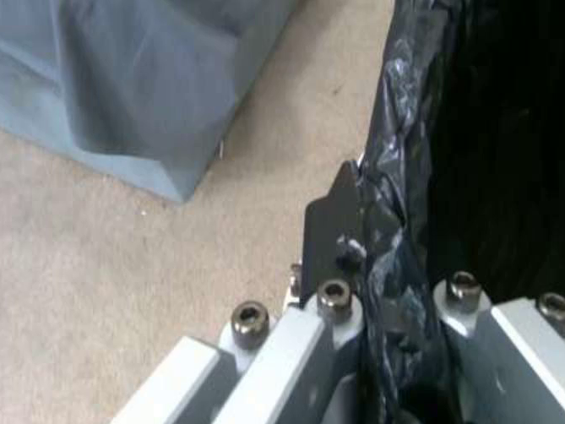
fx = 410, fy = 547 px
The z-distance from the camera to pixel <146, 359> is 49.4 centimetres.
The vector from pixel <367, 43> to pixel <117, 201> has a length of 40.9 centimetres.
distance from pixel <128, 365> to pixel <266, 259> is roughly 18.2 centimetres
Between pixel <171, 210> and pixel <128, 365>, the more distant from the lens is pixel <171, 210>.
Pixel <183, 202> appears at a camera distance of 57.6 centimetres.
